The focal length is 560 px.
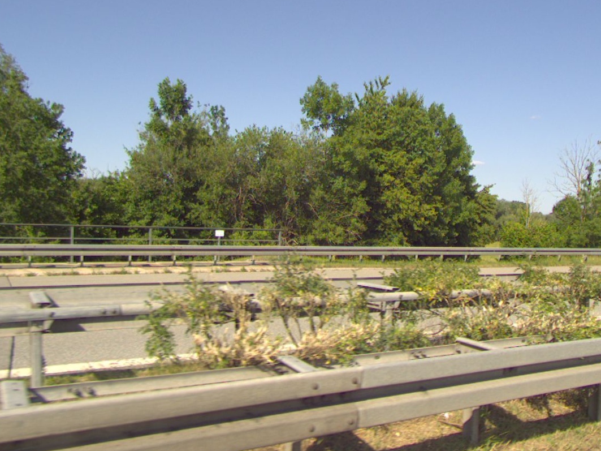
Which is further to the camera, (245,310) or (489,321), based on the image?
(489,321)

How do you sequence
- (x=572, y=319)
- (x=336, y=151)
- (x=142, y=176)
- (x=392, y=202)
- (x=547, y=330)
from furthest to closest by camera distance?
1. (x=392, y=202)
2. (x=336, y=151)
3. (x=142, y=176)
4. (x=572, y=319)
5. (x=547, y=330)

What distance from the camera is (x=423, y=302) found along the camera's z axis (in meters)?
5.04

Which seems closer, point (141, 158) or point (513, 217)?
point (141, 158)

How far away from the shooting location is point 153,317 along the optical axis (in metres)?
3.82

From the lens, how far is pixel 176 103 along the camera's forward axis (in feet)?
107

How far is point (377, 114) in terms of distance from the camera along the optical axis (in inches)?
1525

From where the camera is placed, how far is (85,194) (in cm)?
2915

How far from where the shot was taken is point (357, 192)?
1334 inches

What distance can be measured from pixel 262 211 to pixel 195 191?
3.99m

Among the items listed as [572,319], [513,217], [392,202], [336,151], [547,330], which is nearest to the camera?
[547,330]

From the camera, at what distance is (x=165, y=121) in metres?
32.5

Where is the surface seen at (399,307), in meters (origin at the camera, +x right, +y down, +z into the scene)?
(0.87, 0.69, 4.84)

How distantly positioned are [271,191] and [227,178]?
296 cm

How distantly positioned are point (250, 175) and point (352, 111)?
7.64 meters

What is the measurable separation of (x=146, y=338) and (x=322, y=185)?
32272mm

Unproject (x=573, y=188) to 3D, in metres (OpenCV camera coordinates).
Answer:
(29.99, -3.88, 60.63)

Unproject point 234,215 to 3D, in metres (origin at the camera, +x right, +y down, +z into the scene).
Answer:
(-3.95, -0.56, 33.36)

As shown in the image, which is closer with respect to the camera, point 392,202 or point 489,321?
point 489,321

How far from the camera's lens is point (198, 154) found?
105ft

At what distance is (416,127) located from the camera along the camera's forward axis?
1470 inches

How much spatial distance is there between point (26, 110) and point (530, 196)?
1834 inches

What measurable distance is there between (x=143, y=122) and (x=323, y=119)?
11901 millimetres
